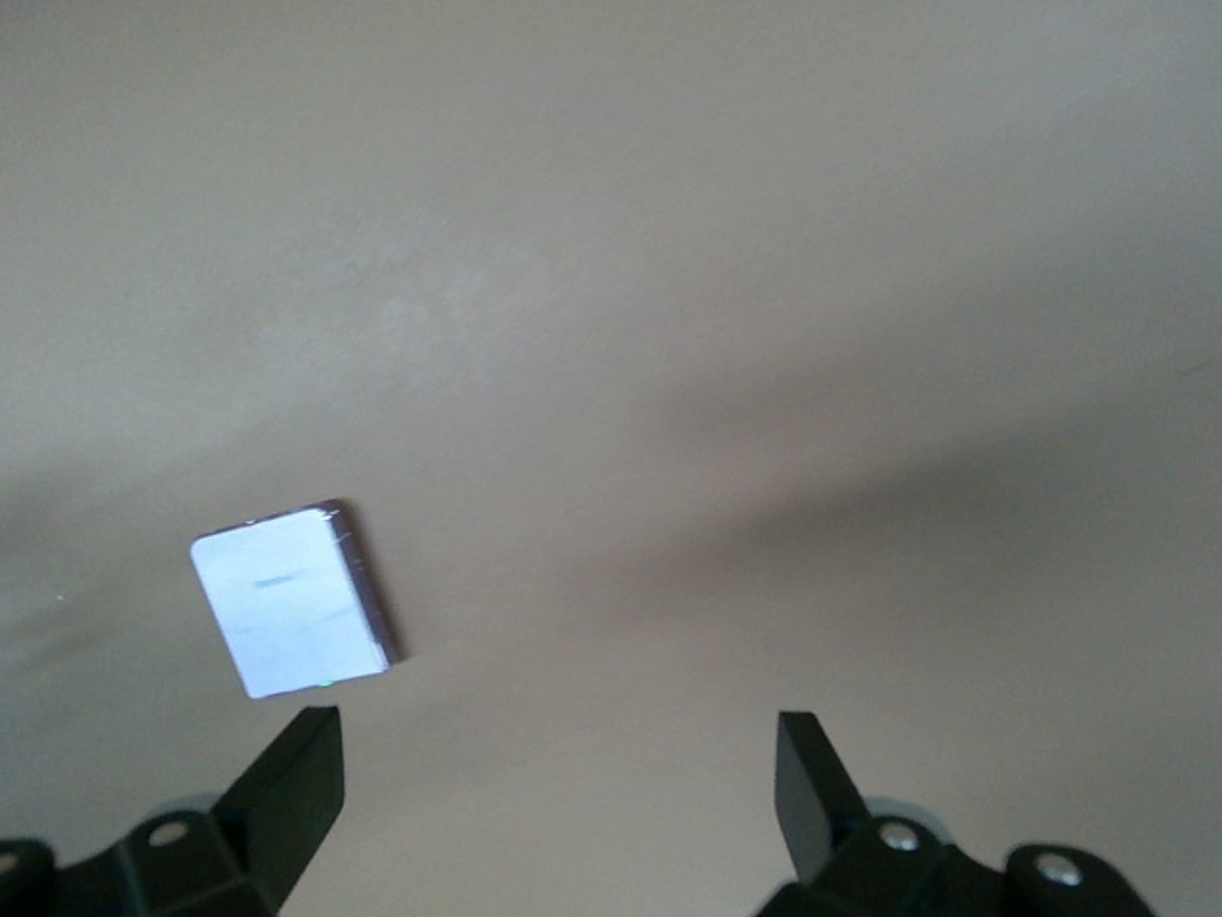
**Question:** Width of the phone greater than 6.4 in?
**Answer:** No

**Question:** What is the distance between the camera and the phone? (in inches)
**Answer:** 13.5

